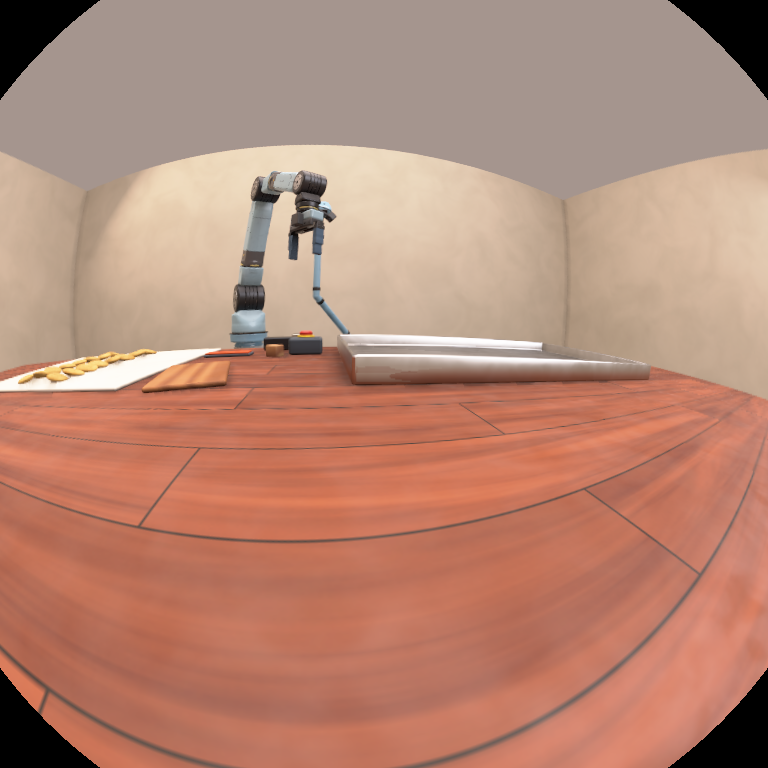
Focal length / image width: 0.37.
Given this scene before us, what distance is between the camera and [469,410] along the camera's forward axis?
31.1 cm

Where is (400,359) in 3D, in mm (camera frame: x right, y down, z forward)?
(24, -35, 414)

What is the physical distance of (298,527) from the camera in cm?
12.2

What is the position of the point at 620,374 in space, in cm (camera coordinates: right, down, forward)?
(57.2, -2.3, 53.2)

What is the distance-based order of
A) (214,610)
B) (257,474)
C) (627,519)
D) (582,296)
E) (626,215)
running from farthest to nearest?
(582,296), (626,215), (257,474), (627,519), (214,610)

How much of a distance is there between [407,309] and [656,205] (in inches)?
93.46

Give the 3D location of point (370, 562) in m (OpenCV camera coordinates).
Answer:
(-0.006, 0.074, 0.103)

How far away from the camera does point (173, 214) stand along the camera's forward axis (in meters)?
1.627

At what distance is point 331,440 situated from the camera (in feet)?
0.737

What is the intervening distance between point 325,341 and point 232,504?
208.3 cm

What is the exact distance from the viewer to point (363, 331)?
2187 millimetres

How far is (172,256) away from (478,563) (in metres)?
2.620

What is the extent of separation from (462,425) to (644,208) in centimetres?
276.9

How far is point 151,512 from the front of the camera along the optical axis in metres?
0.108

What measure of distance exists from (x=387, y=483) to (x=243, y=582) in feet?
0.333

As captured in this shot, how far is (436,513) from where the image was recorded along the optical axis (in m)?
0.137

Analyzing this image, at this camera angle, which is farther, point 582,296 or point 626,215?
point 582,296

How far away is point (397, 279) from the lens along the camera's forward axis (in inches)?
84.47

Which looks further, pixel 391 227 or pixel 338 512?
pixel 391 227

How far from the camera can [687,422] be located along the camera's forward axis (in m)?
0.243

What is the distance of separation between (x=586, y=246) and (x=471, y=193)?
1.262 m

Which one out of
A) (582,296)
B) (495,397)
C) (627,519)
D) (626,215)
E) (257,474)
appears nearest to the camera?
(627,519)
